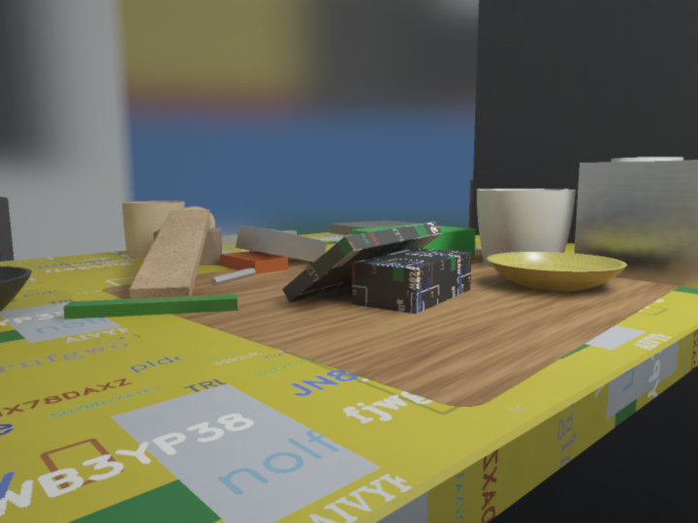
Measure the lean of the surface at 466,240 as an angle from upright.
0°
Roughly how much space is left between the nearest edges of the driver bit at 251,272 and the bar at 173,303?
0.078 meters
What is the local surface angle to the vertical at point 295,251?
0°
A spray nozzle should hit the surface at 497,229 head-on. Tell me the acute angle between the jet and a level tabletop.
7°
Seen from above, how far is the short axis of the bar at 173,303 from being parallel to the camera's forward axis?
12°
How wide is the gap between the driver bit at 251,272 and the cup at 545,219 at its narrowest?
0.235 meters
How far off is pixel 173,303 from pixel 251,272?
0.143 meters
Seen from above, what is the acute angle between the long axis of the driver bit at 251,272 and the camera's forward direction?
27°
